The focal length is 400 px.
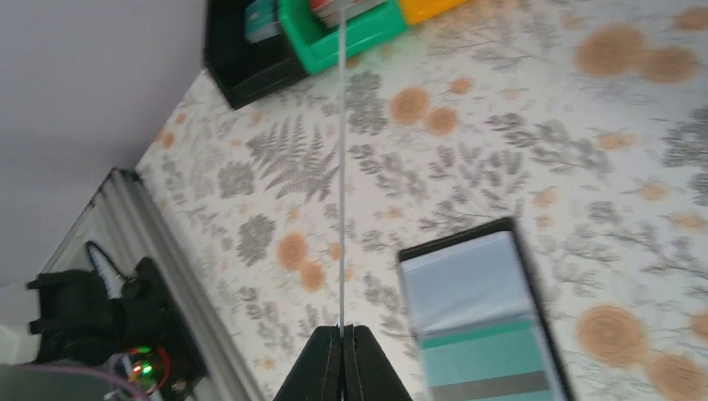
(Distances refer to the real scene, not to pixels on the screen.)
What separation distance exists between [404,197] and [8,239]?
2.157 feet

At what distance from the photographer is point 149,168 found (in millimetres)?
618

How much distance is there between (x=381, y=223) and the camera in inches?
15.38

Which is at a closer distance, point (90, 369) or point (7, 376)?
point (90, 369)

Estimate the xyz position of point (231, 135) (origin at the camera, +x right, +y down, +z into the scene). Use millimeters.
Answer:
(-166, -87, 539)

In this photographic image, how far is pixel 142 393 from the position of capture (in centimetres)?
47.8

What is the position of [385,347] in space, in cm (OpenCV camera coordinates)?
(2.8, 13.0, 35.7)

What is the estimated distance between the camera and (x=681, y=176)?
0.285 metres

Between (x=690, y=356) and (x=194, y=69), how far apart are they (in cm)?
68.9

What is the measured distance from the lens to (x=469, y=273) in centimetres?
32.4

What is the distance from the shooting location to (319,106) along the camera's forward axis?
47.1cm

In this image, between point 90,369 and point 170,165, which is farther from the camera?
point 170,165

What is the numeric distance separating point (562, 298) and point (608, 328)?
0.109 feet

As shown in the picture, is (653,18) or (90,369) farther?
(90,369)

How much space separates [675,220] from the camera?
0.919 feet

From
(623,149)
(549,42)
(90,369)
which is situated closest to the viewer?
(623,149)

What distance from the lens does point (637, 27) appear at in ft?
1.064

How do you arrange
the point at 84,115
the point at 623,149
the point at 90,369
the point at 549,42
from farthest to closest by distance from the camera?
the point at 84,115, the point at 90,369, the point at 549,42, the point at 623,149

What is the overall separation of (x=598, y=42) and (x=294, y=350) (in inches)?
15.30

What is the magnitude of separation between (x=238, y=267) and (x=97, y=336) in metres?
0.156

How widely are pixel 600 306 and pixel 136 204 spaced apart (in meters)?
0.603

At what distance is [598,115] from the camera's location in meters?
0.321

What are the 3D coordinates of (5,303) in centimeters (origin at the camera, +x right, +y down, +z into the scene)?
(-32.0, 9.5, 35.4)
